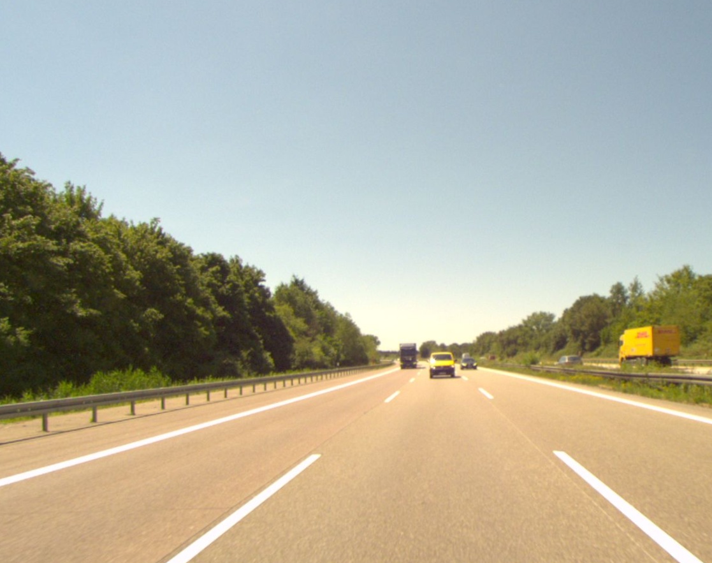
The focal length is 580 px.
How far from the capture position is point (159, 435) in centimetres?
1408

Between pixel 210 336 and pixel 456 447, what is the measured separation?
36.1 m

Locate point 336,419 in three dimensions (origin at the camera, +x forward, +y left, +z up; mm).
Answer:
(15828, 436, -3829)

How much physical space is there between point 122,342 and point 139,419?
2045 centimetres

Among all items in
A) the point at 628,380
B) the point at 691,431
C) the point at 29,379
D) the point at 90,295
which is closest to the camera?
the point at 691,431

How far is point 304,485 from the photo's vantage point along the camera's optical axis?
762 centimetres

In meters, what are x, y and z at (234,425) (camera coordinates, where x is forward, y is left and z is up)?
(15.44, 3.06, -3.83)

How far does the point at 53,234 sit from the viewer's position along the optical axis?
31994 mm

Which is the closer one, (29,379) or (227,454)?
(227,454)

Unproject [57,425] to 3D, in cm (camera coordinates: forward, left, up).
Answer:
(1756, 829, -422)

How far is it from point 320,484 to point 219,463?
9.15ft

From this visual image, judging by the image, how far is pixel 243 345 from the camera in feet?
178

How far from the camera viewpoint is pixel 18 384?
25.5m

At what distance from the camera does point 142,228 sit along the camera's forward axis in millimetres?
46877

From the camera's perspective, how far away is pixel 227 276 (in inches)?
2235

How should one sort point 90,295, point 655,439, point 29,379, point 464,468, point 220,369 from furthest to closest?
point 220,369, point 90,295, point 29,379, point 655,439, point 464,468

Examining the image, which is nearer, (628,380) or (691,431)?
(691,431)

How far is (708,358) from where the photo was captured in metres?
51.9

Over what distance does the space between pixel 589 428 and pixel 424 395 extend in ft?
41.1

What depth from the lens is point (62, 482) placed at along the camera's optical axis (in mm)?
8826

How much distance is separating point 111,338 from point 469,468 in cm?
3267

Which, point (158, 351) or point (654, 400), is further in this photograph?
point (158, 351)

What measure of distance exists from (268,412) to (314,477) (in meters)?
11.0
